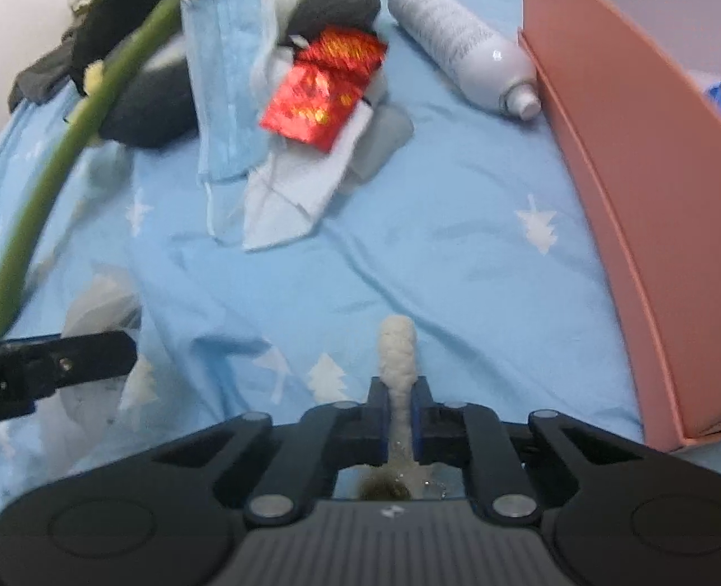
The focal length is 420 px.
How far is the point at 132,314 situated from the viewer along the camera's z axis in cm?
15.4

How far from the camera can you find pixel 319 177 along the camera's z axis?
0.26 metres

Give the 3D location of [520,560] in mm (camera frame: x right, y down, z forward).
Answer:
(20, 35, 43)

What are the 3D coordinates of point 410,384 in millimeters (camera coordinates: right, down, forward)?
(17, 31, 139)

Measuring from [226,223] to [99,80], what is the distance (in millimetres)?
281

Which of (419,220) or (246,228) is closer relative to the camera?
(419,220)

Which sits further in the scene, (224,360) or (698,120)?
(224,360)

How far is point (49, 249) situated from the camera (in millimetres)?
314

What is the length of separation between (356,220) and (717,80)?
0.40m

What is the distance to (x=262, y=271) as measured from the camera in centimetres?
24.3

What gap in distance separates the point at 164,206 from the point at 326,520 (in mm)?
296

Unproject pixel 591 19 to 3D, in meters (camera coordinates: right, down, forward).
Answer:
(0.114, -0.140, 0.153)

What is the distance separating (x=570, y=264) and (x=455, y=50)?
186 millimetres

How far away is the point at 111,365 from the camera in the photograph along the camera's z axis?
142 millimetres

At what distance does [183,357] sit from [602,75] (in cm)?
25.5

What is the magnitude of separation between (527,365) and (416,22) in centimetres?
31.4

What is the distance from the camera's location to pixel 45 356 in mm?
112

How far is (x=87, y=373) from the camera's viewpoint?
5.17 inches

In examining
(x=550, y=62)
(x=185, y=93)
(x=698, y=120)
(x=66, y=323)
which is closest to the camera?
(x=698, y=120)

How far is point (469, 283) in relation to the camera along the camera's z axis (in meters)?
0.21

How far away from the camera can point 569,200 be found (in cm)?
22.5

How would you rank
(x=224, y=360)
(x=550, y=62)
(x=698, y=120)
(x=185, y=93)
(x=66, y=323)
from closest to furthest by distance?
1. (x=698, y=120)
2. (x=66, y=323)
3. (x=224, y=360)
4. (x=550, y=62)
5. (x=185, y=93)

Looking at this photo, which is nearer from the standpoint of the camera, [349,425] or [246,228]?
[349,425]
